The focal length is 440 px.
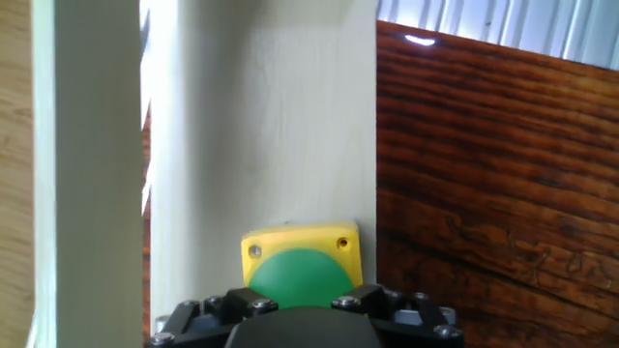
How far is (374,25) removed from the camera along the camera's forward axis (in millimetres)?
318

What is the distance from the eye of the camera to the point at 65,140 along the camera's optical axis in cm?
21.5

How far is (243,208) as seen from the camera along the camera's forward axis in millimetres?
327

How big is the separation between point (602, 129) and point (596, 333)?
10.26 inches

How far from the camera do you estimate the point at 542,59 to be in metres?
0.561

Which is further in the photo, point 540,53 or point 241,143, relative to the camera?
point 540,53

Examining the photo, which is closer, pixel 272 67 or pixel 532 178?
pixel 272 67

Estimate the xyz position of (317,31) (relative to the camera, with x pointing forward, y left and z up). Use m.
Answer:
(0.321, -0.004, 0.102)

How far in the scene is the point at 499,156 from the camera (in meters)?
0.565

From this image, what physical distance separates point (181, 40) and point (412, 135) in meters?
0.340

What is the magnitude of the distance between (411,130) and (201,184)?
33.1 centimetres

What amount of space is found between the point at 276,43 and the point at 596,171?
0.460 metres

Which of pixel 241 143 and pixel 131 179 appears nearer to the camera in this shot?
pixel 131 179

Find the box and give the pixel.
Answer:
(301, 263)

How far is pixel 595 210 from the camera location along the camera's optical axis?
0.555 metres

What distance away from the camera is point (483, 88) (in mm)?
566

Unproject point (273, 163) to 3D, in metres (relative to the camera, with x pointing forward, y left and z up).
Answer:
(0.324, 0.029, 0.005)

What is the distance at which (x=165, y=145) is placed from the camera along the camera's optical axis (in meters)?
0.330
